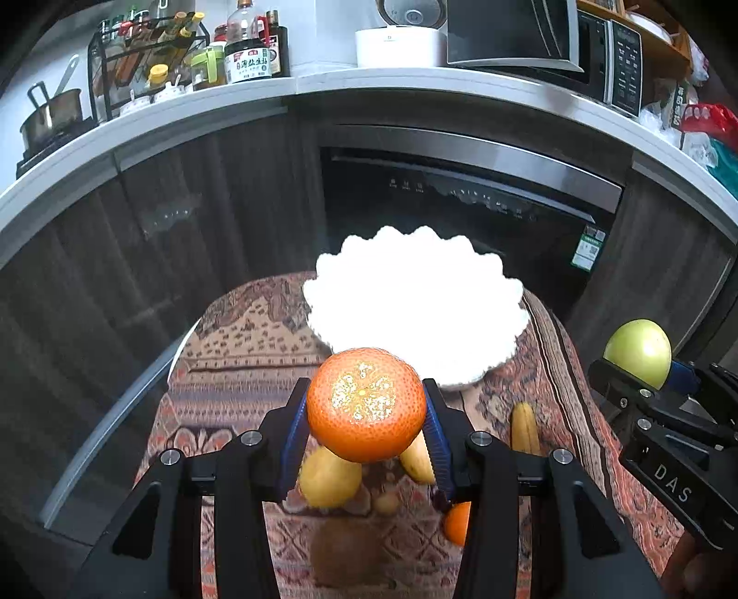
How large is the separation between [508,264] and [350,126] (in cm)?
41.1

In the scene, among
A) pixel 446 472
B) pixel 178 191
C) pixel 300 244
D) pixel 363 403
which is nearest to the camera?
pixel 446 472

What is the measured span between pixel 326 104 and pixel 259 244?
1.072ft

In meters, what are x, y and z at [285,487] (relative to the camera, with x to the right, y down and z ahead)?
(-0.022, 0.047, 0.065)

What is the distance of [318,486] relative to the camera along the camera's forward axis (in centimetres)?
20.2

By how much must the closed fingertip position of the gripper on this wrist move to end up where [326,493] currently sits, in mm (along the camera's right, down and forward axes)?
(-32, 115, 70)

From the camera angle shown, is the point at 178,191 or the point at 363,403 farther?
the point at 178,191

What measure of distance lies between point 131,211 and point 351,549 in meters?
0.49

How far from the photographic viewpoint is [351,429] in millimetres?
87

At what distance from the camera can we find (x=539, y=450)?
0.24 metres

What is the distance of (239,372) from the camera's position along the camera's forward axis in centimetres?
33.7

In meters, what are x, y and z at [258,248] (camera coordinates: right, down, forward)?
(-0.225, -0.136, 0.559)

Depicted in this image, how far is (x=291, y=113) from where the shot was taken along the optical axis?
0.47 m

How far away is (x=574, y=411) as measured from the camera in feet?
0.89

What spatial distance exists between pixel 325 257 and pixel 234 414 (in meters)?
0.24

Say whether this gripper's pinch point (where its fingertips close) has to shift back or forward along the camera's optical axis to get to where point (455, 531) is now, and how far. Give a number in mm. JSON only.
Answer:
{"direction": "forward", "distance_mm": 46}

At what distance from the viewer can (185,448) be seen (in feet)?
0.83

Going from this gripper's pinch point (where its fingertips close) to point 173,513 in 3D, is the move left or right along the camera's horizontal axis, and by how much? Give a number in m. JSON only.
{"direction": "left", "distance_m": 0.044}

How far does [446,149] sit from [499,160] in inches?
3.69

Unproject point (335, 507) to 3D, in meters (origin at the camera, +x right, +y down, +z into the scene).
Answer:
(-0.028, 0.185, 0.223)

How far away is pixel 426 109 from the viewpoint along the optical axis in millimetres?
382

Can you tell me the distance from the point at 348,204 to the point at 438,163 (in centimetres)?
22.9

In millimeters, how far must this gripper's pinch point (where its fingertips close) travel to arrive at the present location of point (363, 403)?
40

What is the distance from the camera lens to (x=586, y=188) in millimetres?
321

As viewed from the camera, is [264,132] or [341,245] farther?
[341,245]

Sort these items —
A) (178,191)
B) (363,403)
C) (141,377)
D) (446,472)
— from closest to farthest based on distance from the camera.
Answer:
1. (446,472)
2. (363,403)
3. (178,191)
4. (141,377)

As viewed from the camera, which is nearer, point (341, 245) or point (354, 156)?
point (354, 156)
